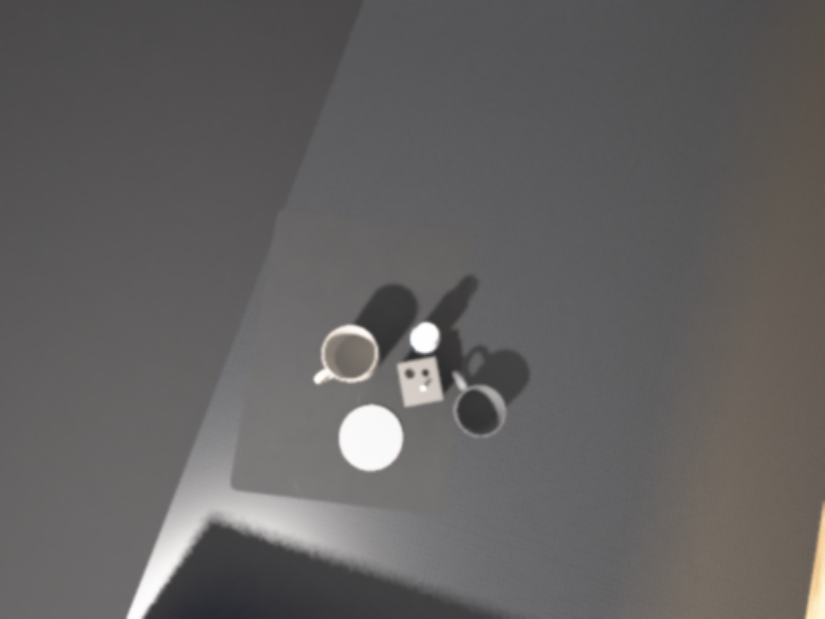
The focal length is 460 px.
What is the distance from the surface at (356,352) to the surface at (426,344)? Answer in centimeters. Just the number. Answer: 15.7
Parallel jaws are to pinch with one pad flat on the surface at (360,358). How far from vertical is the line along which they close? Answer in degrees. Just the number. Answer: 0
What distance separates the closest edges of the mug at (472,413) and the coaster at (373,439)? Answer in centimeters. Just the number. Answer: 9.1
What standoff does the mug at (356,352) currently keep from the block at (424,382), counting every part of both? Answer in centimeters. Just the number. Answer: 3.1
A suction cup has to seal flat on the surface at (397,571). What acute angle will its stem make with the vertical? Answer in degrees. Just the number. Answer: 0
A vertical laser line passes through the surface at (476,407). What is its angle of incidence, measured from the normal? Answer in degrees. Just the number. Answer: 0
